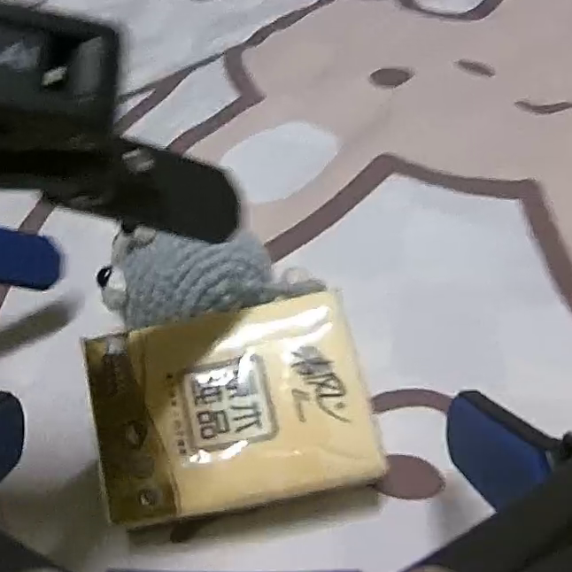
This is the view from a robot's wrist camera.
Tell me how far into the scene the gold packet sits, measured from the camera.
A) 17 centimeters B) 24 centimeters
A) 17 centimeters
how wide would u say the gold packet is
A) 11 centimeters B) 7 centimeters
B) 7 centimeters
